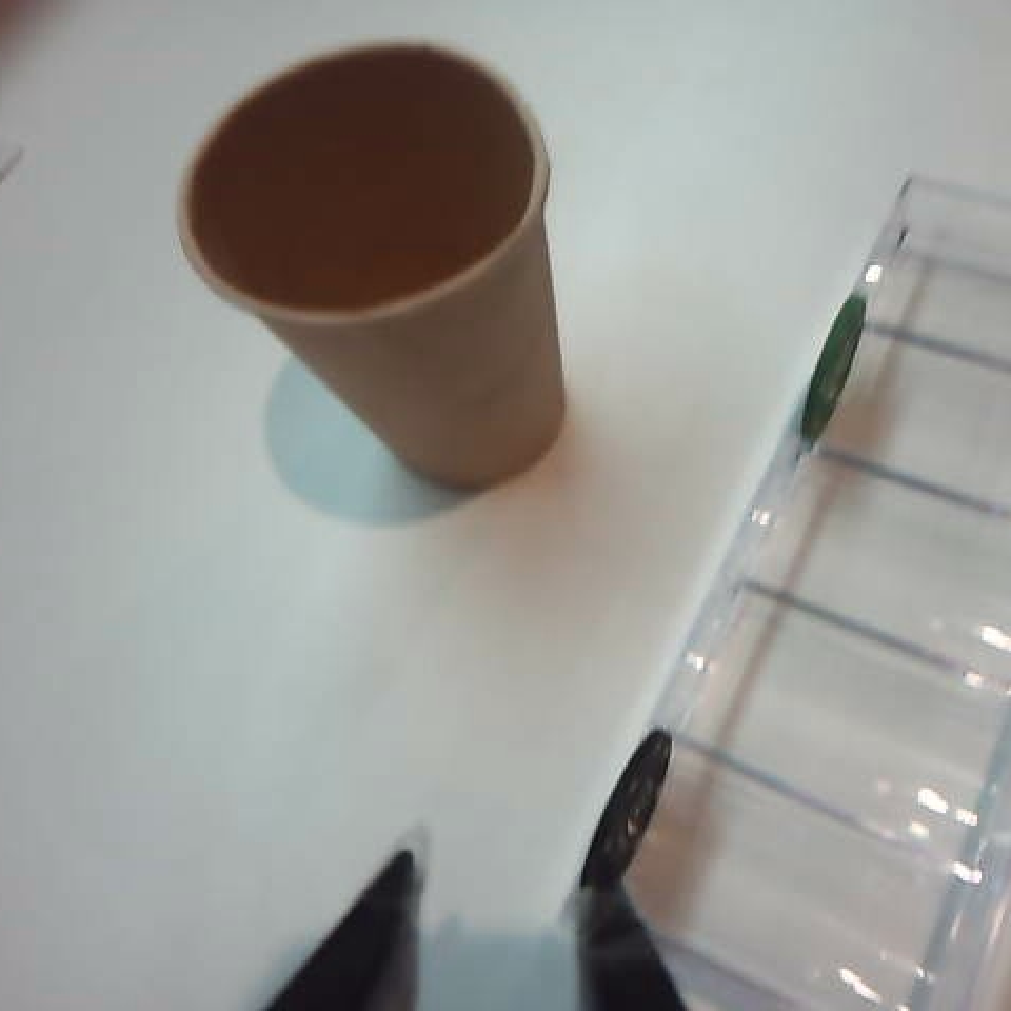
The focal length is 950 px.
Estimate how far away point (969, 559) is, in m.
0.235
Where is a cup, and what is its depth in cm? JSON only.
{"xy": [361, 201], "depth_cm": 22.3}
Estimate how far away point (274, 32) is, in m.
0.361
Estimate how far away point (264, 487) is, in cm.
27.2
